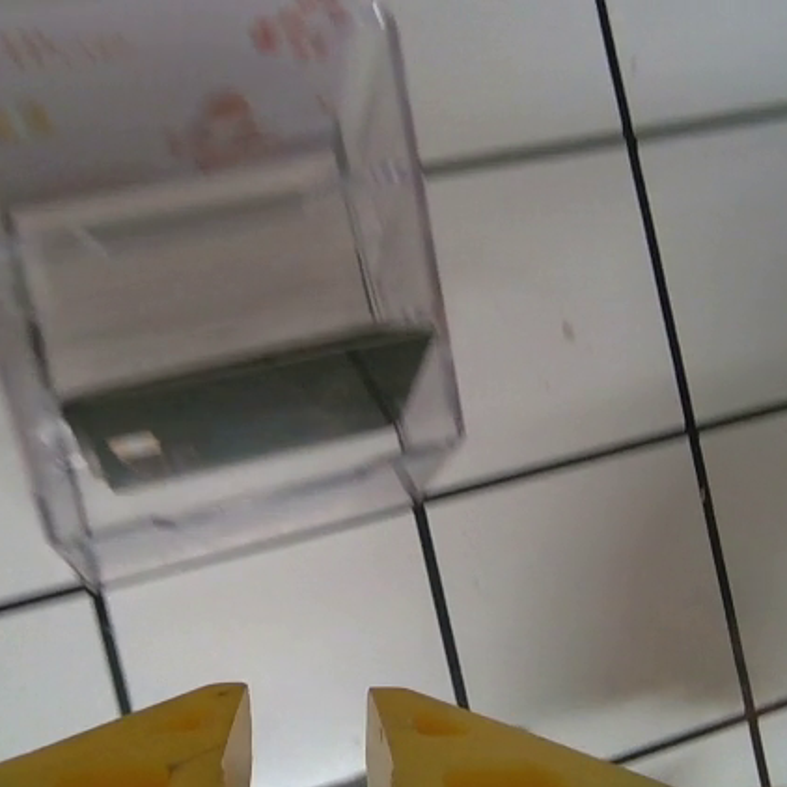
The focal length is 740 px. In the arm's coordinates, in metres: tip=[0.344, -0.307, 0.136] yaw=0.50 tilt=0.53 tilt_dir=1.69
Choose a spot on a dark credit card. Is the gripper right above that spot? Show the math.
Dark credit card: at (247, 401)
Going straight down, the gripper lands at: (213, 580)
Error right in the picture: about 0.004 m
Error up in the picture: about 0.049 m
Picture right, in the arm's axes = (cos(yaw), sin(yaw)) = (cos(0.50), sin(0.50)) = (0.878, 0.479)
Picture up, in the arm's axes = (-sin(yaw), cos(yaw)) = (-0.479, 0.878)
Move = error right * picture right + error up * picture up = 0.004 * (0.878, 0.479) + 0.049 * (-0.479, 0.878) = (-0.020, 0.045) m
New position = tip + move = (0.344, -0.307) + (-0.020, 0.045) = (0.324, -0.262) m
Distance to move = sqrt((-0.020)^2 + 0.045^2) = 0.049 m
Lined up (within 0.02 m)? 0.049 >= 0.02, so no
